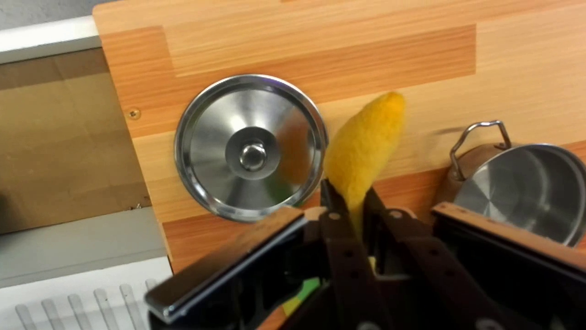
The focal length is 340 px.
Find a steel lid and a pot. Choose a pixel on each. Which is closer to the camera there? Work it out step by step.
Steel lid: pixel (251, 136), depth ≈ 21.9 cm
Pot: pixel (518, 182), depth ≈ 24.3 cm
Compare the depths: 21.9 < 24.3
Closer to the camera: steel lid
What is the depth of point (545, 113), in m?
0.24
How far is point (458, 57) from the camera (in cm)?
22.2
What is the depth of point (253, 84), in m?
0.21
